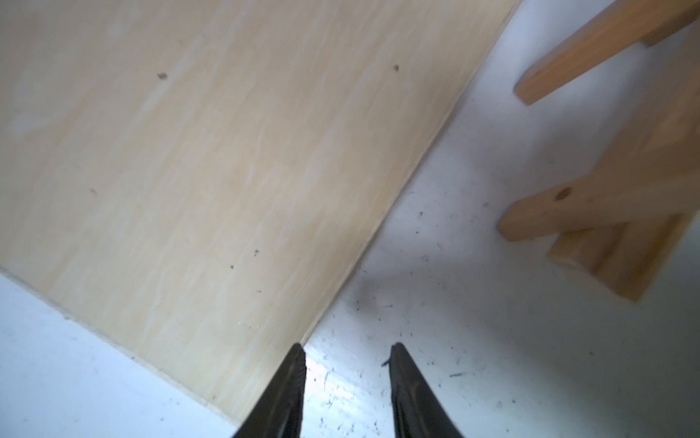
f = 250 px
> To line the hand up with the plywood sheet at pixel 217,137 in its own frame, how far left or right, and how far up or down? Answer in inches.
left: 2.8 in; up: 2.5 in
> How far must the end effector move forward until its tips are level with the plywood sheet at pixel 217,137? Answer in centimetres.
6.9 cm
